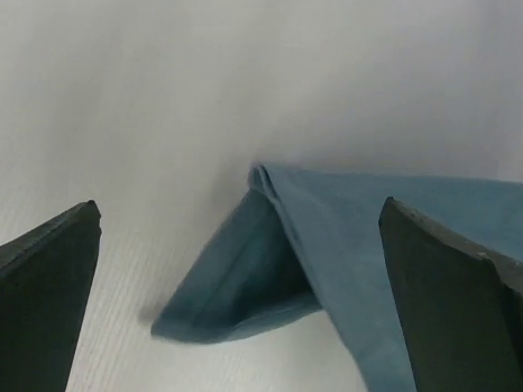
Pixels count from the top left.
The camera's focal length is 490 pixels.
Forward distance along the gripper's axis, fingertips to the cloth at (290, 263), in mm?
77 millimeters in the pointing direction.
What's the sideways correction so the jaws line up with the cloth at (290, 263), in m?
About 0.032 meters to the right, I think.
